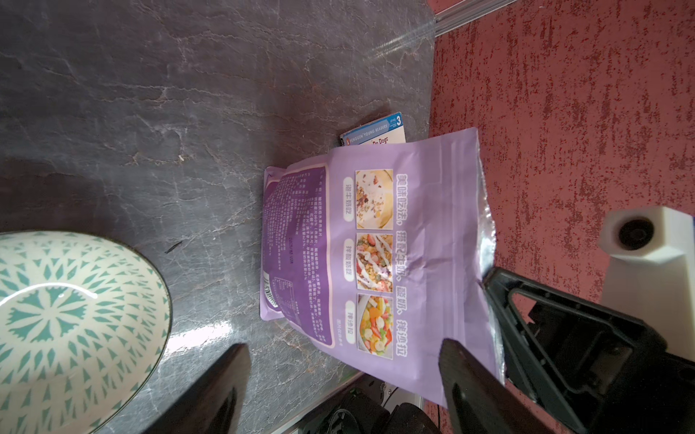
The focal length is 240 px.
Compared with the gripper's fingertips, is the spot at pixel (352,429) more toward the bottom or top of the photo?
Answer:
Bottom.
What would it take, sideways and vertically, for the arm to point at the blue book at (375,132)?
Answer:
Right 5.3 centimeters, up 2.0 centimeters.
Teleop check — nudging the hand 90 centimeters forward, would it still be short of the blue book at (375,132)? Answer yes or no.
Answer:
No.
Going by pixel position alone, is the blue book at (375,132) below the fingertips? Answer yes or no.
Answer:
No.
